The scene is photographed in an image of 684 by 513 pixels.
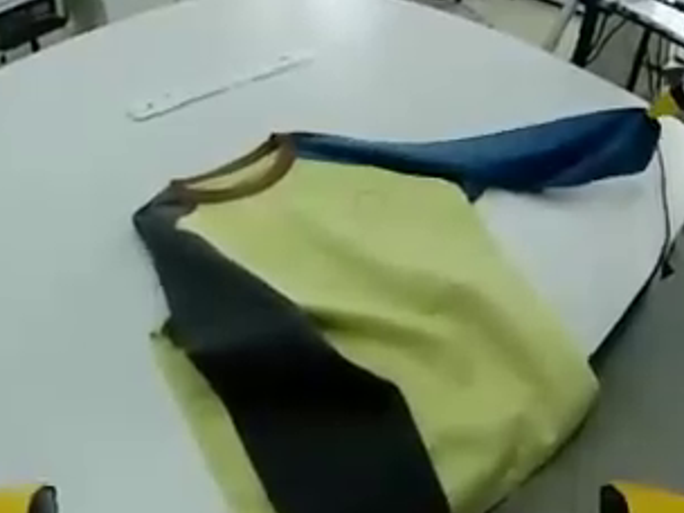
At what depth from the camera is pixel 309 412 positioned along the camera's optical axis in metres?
0.287

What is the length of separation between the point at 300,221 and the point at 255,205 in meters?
0.051

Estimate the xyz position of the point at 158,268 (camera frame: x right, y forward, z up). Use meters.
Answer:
(-0.147, 0.363, -0.009)

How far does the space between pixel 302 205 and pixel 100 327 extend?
0.682 ft

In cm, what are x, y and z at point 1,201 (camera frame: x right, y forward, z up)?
(-40.7, 46.3, 7.3)

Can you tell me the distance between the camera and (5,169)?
511mm

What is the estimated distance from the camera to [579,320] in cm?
35.5

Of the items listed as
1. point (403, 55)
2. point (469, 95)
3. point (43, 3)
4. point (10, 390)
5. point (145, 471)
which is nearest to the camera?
point (145, 471)

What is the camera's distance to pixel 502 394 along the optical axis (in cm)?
29.6

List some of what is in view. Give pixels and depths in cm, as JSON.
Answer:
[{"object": "garment", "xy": [361, 343], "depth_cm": 32.7}]

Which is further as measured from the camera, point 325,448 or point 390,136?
point 390,136

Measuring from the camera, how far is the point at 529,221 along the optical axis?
44.1cm

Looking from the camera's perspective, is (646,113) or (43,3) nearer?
(646,113)

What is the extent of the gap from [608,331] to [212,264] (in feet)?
1.054

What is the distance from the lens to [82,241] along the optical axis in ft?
1.346

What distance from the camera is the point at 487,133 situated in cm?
56.0

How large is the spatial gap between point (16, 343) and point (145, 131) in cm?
32.8

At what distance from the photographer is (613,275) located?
0.393 meters
